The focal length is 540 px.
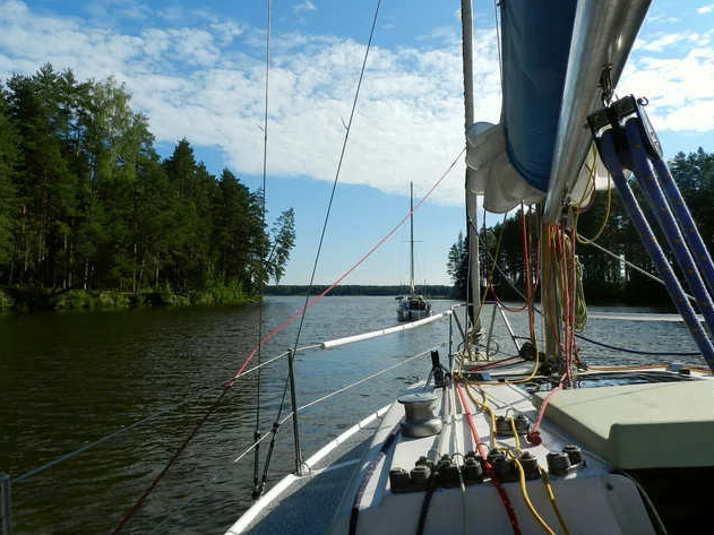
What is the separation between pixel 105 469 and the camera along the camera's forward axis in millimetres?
6075

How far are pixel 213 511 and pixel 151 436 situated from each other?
115 inches

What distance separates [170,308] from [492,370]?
40407mm

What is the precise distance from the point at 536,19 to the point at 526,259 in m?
2.79

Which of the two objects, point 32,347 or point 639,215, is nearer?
point 639,215

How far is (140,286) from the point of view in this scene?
43.7 metres

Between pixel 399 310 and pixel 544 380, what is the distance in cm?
3247

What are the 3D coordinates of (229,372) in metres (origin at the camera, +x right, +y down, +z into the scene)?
(-3.04, 2.50, 12.74)

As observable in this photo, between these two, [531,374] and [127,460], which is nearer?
[531,374]

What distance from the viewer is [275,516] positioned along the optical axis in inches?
105

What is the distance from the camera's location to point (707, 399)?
5.78 feet

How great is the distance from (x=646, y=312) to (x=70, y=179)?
121ft

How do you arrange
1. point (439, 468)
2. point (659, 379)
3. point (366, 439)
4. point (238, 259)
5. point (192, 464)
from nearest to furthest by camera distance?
point (439, 468)
point (659, 379)
point (366, 439)
point (192, 464)
point (238, 259)

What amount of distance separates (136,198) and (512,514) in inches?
1767

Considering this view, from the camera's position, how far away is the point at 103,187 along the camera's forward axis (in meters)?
38.8

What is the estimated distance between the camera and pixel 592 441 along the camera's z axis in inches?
65.9

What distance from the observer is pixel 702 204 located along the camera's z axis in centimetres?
4051

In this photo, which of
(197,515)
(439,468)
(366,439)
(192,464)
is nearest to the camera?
(439,468)

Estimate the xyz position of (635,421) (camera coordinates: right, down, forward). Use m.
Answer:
(0.81, 0.45, 1.58)

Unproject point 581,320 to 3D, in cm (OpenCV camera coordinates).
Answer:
(163, 39, 395)

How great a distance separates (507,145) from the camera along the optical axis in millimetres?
2693

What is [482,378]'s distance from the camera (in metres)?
3.54

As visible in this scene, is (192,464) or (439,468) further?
(192,464)
